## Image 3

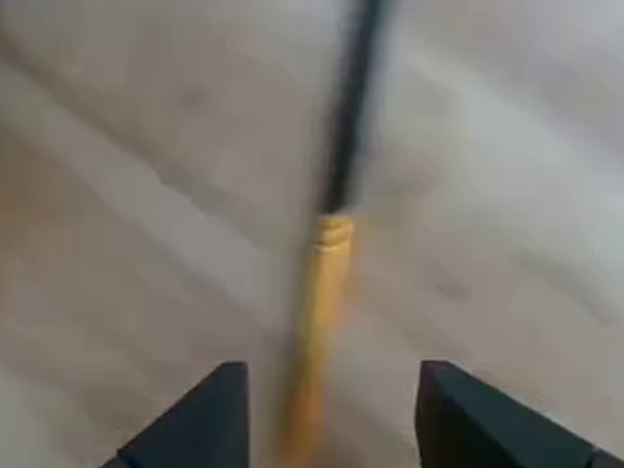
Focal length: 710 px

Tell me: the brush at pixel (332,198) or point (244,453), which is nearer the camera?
Point (244,453)

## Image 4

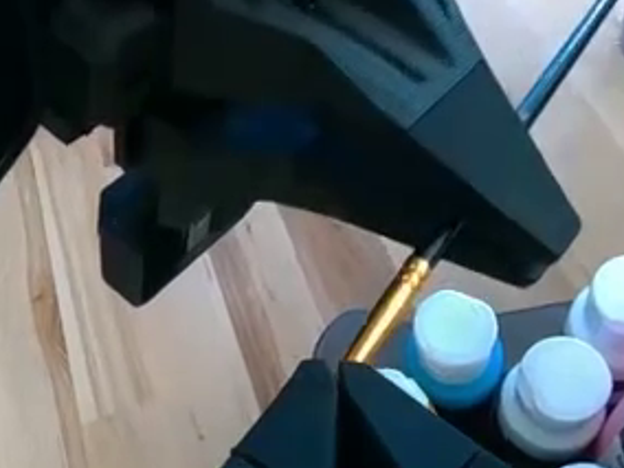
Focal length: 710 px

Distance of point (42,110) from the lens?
14.7 centimetres

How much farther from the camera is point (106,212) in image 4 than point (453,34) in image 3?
5.3 centimetres

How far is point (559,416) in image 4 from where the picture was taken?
21.4 centimetres

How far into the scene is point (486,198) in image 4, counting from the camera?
12.7 centimetres

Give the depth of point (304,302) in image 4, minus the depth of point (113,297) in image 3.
23.8 centimetres

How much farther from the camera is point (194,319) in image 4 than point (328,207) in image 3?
24.0 centimetres

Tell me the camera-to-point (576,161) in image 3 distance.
12.7 centimetres

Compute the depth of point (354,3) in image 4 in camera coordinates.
13.9 centimetres

